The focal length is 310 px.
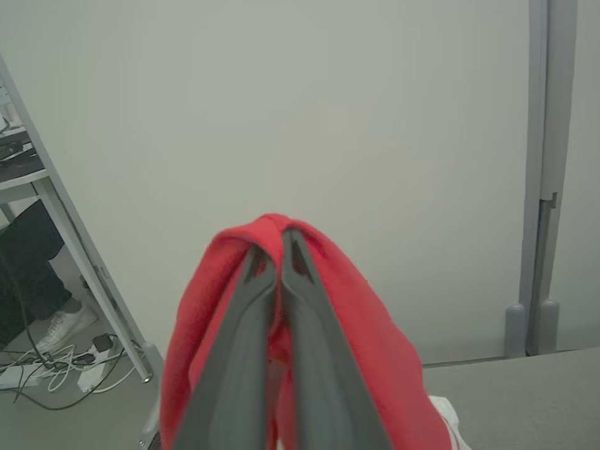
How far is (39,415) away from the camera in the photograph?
3.274ft

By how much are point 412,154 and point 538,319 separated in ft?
1.595

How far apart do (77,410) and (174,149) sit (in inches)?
39.51

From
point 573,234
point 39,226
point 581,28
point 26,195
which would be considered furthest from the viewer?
point 39,226

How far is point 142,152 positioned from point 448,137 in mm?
594

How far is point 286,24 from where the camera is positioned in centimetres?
49.4

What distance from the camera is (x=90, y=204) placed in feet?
2.199

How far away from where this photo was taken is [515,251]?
25.30 inches

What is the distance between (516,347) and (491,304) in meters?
0.145

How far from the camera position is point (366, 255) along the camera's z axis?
2.221 feet

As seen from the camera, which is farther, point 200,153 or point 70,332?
point 70,332

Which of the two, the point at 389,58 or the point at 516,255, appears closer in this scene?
the point at 389,58

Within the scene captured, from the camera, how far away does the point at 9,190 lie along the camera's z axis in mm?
779

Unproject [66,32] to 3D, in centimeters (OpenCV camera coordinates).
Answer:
(-42.2, -34.9, 50.7)

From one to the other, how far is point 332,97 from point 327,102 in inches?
0.45

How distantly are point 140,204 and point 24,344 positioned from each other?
4.258ft

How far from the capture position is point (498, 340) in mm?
744

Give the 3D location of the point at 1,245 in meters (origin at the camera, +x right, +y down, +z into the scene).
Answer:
(-1.150, 0.082, 1.089)

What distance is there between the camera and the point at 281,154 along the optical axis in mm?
594

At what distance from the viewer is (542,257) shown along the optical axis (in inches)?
25.54

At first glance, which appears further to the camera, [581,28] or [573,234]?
[573,234]

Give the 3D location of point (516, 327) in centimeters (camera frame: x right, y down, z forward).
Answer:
(49.5, 23.6, 71.2)

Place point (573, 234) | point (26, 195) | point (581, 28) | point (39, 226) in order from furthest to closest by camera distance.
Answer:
point (39, 226)
point (26, 195)
point (573, 234)
point (581, 28)
